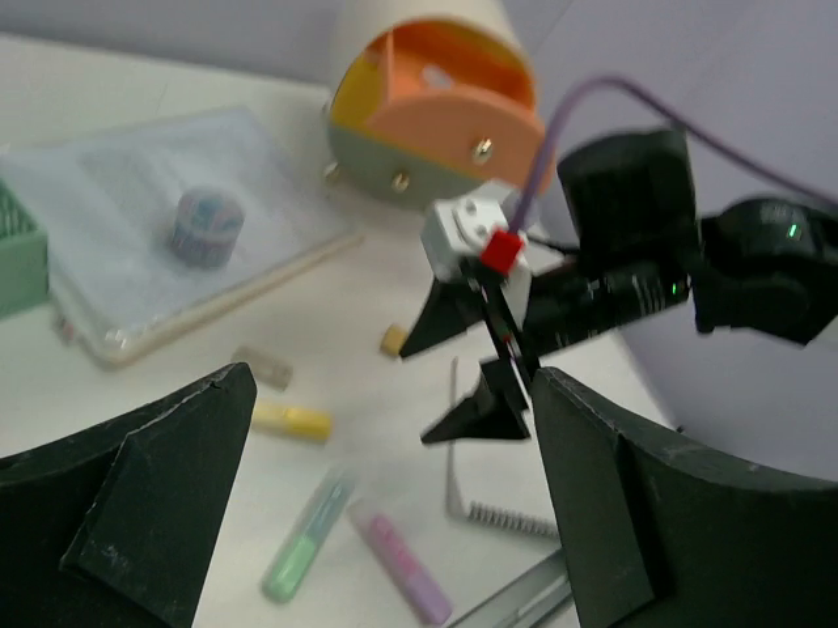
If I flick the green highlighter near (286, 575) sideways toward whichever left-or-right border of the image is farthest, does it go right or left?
right
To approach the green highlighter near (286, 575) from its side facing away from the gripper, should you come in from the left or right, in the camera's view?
left
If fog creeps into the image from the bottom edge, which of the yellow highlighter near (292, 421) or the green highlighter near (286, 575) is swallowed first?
the green highlighter
